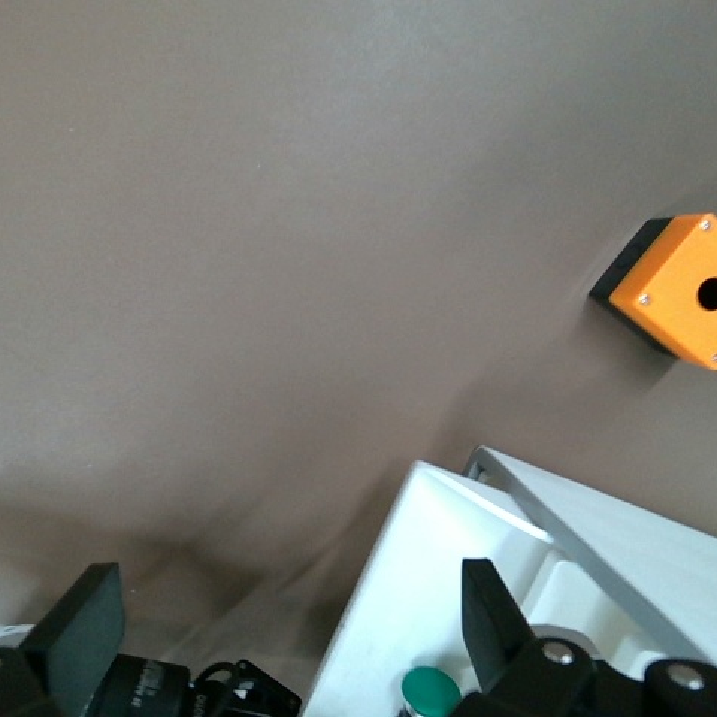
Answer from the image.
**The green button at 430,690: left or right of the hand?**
right

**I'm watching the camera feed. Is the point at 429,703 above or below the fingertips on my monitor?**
below

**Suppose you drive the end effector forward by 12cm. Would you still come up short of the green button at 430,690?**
yep

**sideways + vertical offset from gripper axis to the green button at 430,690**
8.0cm right and 18.1cm down

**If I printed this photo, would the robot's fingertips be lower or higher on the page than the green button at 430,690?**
higher

